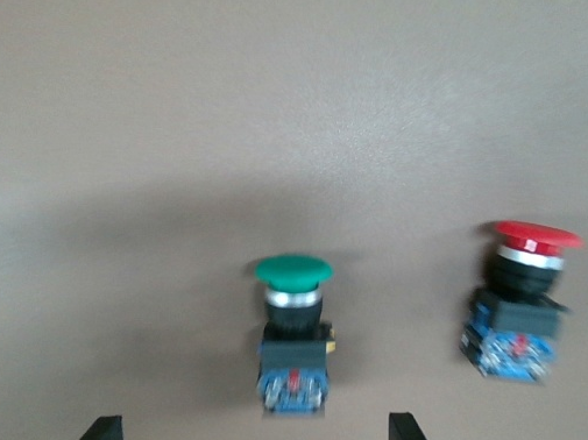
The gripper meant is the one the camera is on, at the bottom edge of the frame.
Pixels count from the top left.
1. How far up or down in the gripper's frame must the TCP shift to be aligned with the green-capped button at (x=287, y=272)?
2 inches up
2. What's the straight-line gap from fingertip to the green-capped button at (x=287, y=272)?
Approx. 3 inches
